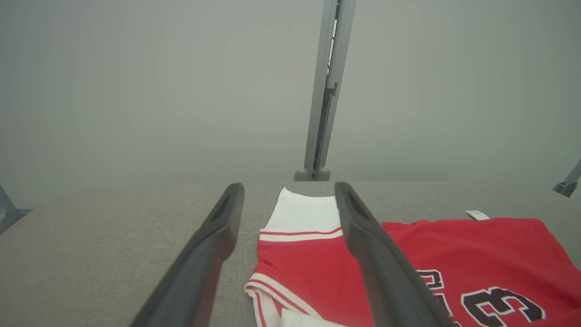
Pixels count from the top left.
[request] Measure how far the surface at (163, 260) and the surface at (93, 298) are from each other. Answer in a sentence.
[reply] As the crow flies, the surface at (163, 260) to the surface at (93, 298) is 7.0 centimeters.
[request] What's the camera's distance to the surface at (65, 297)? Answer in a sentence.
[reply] The depth of the surface at (65, 297) is 20.9 centimeters.
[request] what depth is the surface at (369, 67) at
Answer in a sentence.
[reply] As far as I can tell, the surface at (369, 67) is 62.4 centimeters from the camera.
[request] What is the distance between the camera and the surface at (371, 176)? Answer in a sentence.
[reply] Measured from the camera, the surface at (371, 176) is 79.1 centimeters away.
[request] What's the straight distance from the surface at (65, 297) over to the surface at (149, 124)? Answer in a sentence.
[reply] The surface at (65, 297) and the surface at (149, 124) sit about 51.5 centimeters from each other.
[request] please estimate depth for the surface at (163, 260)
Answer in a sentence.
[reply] The camera sees the surface at (163, 260) at a depth of 25.5 centimeters.
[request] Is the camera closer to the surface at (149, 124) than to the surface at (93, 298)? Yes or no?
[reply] no
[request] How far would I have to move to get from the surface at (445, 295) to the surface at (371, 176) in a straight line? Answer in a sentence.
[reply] Measured point to point, the surface at (445, 295) and the surface at (371, 176) are 57.9 centimeters apart.
